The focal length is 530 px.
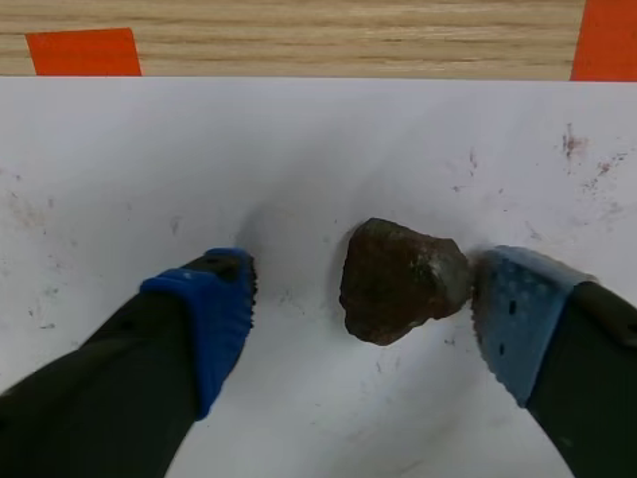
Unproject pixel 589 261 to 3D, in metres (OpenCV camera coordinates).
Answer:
(0.060, 0.005, 0.117)

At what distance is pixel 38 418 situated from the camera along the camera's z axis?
6.8 centimetres

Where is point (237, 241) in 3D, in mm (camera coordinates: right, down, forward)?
(-18, 1, 115)

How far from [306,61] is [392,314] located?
0.052m

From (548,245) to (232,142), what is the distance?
71mm

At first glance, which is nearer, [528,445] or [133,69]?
[133,69]

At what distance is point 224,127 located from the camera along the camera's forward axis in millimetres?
107

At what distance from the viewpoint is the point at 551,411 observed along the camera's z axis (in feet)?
0.337

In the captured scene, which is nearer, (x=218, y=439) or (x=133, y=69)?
(x=133, y=69)

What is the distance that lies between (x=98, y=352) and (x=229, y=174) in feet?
0.147

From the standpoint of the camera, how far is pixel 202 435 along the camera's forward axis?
0.135 meters

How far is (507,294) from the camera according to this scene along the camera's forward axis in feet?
0.374

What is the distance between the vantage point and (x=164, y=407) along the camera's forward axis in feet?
0.307

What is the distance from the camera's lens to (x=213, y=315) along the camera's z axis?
106 millimetres

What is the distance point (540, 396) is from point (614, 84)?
6.3cm

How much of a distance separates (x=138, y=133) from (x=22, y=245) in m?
0.038

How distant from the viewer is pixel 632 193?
112 millimetres

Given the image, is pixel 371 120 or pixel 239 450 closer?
pixel 371 120

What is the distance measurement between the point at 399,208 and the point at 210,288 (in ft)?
0.139

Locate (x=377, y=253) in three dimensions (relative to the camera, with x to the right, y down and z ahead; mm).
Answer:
(12, 3, 104)

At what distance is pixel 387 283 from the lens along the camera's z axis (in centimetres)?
10.4
